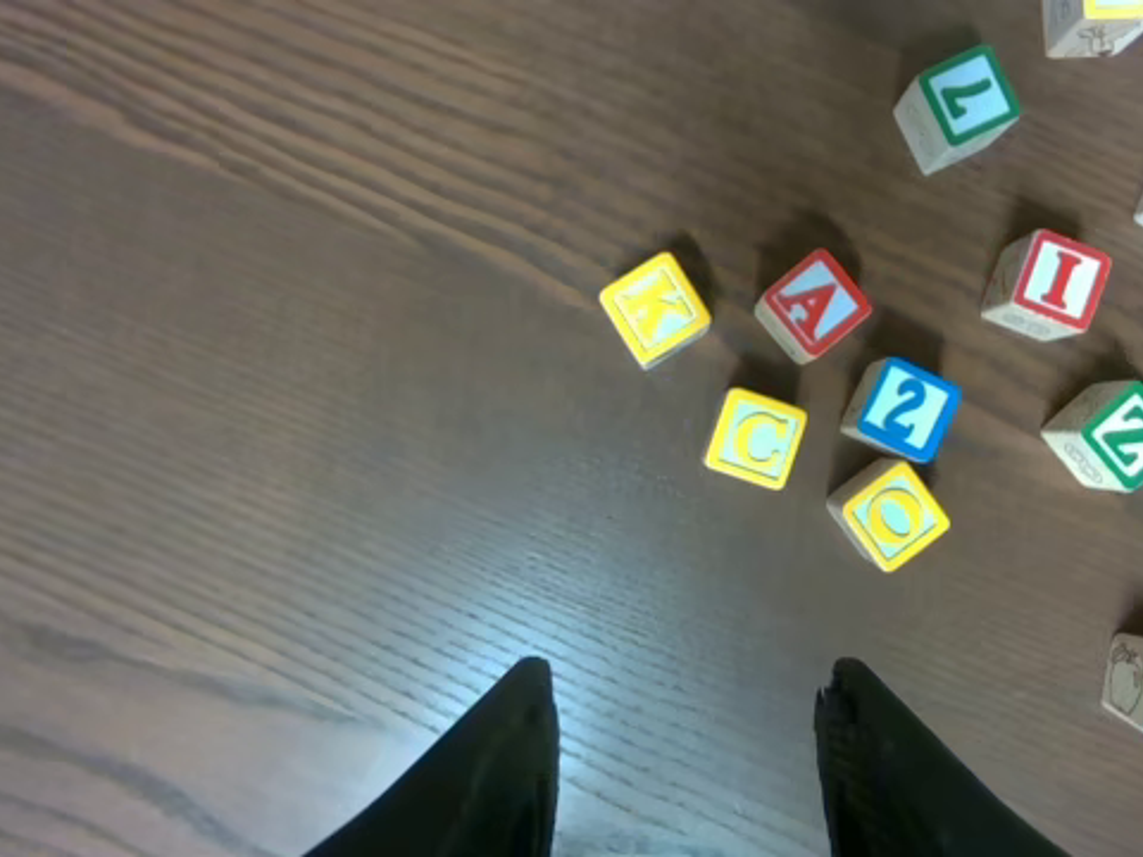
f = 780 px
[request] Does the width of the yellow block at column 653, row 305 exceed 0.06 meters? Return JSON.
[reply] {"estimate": false}
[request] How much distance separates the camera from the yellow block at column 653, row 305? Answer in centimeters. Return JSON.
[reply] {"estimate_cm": 27.3}
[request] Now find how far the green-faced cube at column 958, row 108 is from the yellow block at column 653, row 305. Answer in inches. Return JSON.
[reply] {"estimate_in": 5.1}
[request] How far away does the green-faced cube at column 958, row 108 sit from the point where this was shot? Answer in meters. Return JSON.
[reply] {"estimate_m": 0.276}
